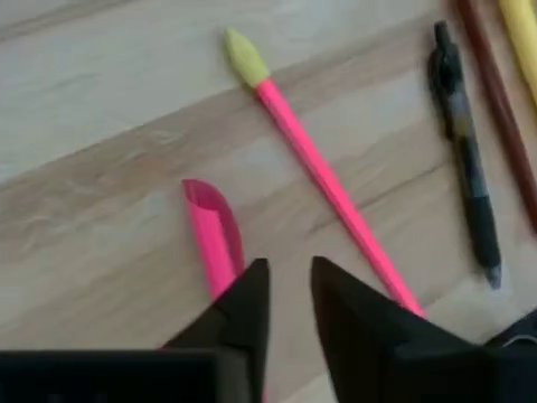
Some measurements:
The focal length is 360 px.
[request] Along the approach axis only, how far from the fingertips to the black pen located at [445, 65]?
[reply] 8.9cm
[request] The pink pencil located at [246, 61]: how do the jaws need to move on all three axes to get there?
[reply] 1.3cm to the left, 6.0cm up, 6.1cm forward
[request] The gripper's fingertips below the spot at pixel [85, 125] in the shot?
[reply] Yes
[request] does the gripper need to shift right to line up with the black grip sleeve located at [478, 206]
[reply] Yes
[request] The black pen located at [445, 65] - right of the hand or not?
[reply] Yes
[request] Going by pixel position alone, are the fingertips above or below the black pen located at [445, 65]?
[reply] Below
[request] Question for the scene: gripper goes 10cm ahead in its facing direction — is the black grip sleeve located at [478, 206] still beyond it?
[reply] No
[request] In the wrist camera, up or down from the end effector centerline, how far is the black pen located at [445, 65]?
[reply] 6.0cm up
